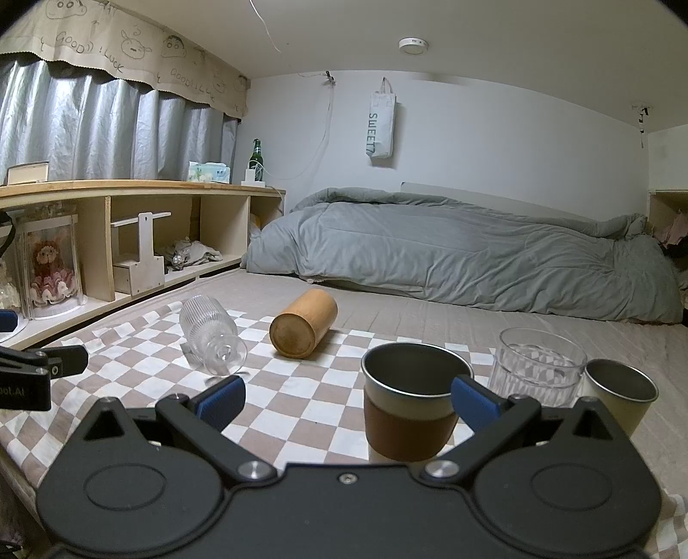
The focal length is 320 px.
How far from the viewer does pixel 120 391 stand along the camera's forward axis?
303mm

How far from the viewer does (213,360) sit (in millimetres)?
383

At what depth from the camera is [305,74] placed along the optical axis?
1349 mm

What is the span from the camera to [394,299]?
42.15 inches

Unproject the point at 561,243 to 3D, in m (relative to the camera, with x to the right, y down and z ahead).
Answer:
(0.879, -0.233, 1.118)

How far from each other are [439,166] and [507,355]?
135.1cm

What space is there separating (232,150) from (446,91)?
113.6 centimetres

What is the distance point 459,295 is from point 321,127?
3.422ft

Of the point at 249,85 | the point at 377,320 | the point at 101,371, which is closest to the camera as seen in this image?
the point at 101,371

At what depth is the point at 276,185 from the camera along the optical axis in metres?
1.534

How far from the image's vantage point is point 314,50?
1111mm

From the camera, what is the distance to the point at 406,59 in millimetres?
1133

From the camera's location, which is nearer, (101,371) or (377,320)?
(101,371)

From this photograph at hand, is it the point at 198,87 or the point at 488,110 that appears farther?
the point at 488,110

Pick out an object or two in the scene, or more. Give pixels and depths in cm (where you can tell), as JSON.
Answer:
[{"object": "brown sleeve", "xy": [407, 434], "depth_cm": 21.2}, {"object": "upright clear tumbler", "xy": [540, 372]}, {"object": "small metal cup", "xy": [619, 400]}]

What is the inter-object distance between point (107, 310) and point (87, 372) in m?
0.368

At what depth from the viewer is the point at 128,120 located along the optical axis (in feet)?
2.622

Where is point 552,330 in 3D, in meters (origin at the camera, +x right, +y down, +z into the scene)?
(0.615, 0.098, 0.841)
